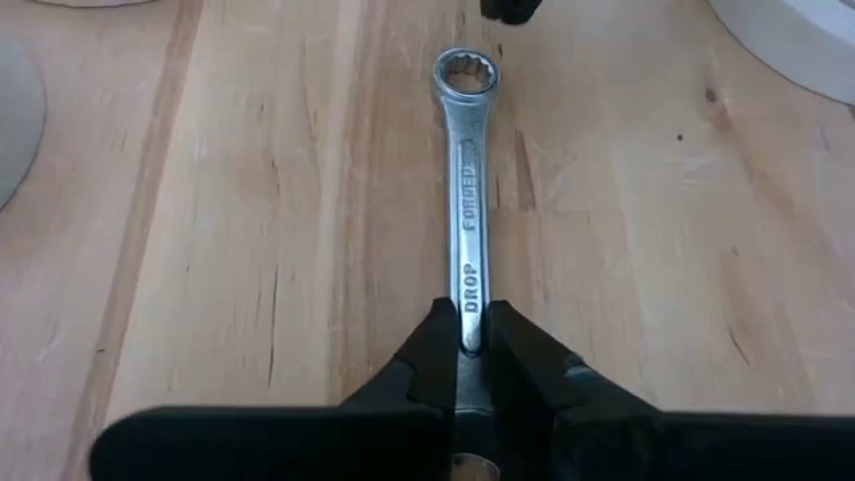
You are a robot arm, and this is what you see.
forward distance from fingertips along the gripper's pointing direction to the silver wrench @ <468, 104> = 0.009 metres
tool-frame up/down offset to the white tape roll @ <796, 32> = 0.069 metres up
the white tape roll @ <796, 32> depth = 0.121 metres
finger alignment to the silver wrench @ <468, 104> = 0.001 metres left; 0.050 metres up
